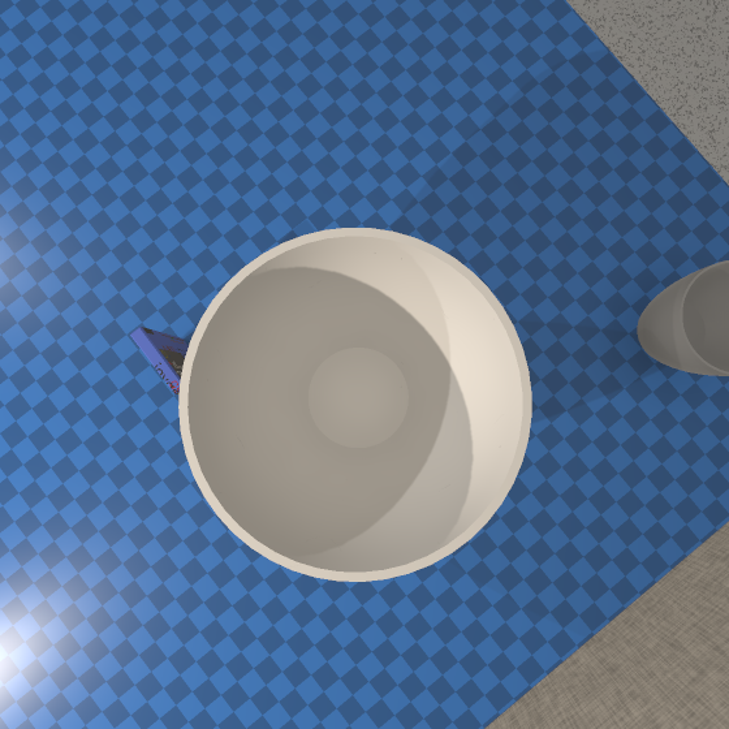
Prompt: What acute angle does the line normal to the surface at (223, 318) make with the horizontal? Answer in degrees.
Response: 6

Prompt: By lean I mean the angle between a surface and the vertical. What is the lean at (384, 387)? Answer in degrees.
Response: 90

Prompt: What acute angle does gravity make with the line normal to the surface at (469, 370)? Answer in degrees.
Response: 63

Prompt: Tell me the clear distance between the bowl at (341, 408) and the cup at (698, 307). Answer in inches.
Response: 4.4

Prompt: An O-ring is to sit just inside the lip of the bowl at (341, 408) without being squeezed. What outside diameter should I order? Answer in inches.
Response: 6.6

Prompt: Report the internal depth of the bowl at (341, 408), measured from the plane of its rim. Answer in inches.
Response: 3.7

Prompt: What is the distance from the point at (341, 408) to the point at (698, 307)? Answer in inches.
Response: 10.4

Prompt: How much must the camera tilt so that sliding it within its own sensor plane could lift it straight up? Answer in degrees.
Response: 87

